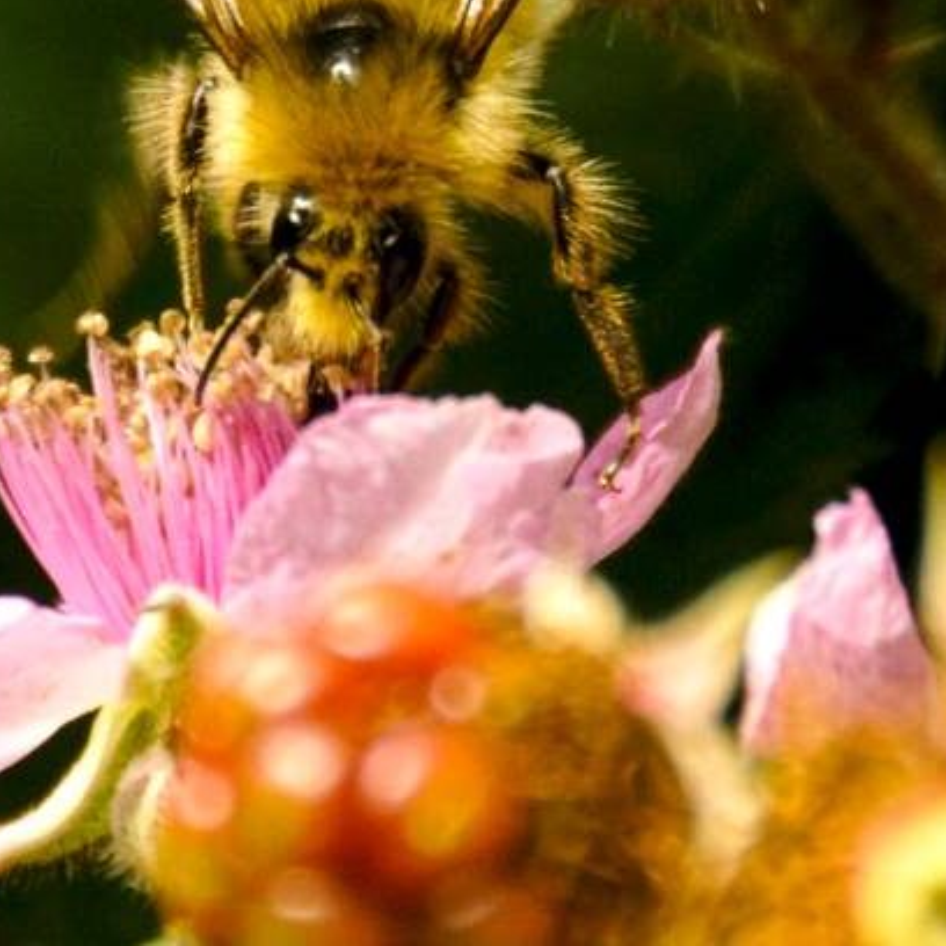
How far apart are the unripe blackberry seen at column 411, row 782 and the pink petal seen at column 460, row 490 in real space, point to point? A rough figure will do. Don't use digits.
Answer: seventeen millimetres
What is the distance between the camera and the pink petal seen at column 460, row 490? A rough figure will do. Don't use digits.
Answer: one hundred twenty-one millimetres
